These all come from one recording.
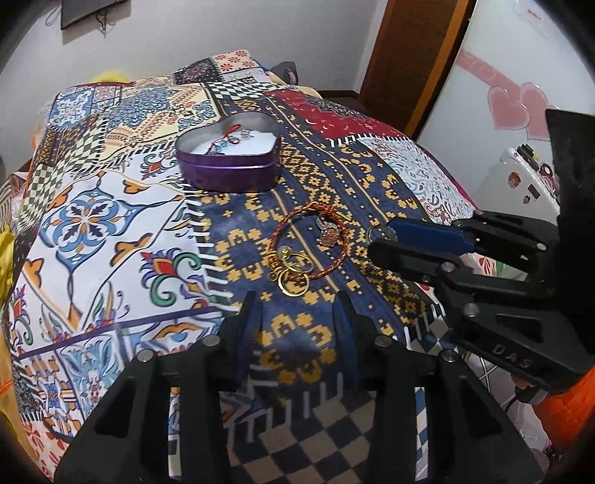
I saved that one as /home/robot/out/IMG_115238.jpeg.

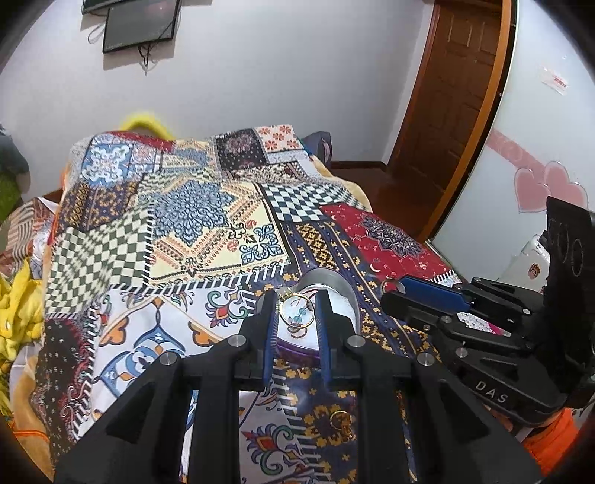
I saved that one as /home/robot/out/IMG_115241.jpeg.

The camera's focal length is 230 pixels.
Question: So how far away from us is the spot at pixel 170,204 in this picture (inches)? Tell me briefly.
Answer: Looks like 11.3 inches.

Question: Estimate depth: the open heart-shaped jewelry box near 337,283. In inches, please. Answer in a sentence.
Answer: I'd estimate 9.1 inches.

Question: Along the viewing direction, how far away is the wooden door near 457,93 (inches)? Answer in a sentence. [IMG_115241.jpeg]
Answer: It's roughly 46.0 inches from the lens.

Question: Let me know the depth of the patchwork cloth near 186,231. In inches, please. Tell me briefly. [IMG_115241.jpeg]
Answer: Approximately 10.5 inches.

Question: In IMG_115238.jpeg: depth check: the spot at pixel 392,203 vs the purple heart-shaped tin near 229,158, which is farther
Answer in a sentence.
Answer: That's the spot at pixel 392,203.

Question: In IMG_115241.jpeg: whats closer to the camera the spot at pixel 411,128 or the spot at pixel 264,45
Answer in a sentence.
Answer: The spot at pixel 264,45 sits closer.

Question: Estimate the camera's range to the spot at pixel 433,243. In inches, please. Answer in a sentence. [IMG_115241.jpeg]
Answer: It's 46.6 inches away.

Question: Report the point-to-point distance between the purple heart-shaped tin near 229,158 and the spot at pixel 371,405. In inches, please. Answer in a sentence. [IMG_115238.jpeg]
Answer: They're about 7.2 inches apart.

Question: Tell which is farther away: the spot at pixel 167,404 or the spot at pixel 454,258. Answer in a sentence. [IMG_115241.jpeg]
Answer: The farther one is the spot at pixel 454,258.

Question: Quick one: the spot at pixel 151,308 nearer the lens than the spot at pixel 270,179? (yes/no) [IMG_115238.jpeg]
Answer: Yes.

